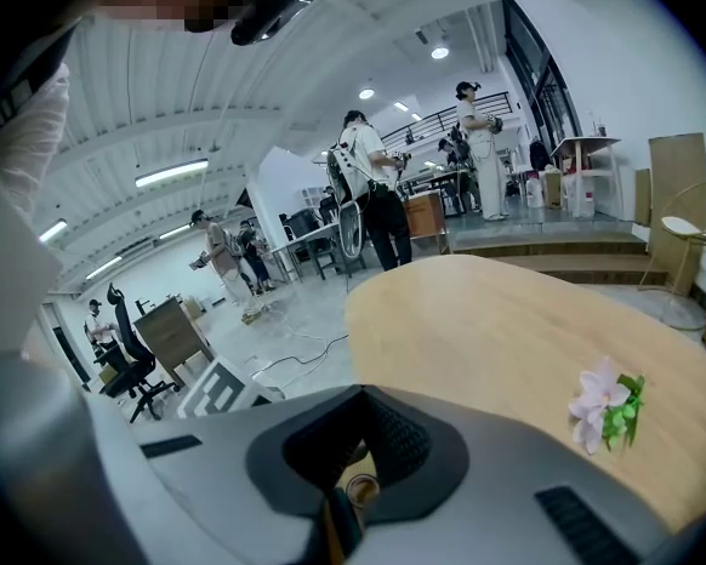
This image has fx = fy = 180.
distance from camera to the spot at pixel (490,266), in cm? Answer: 47 cm.
Which would the camera see as farther away: the spot at pixel (478,318) or the spot at pixel (339,307)? Answer: The spot at pixel (339,307).
Is the spot at pixel (348,287) more remote from the camera than the spot at pixel (488,338)? Answer yes or no. Answer: Yes.
Note to self: check how much farther the spot at pixel (420,212) is from the camera than the spot at pixel (400,352). (in cm) Answer: 127 cm.
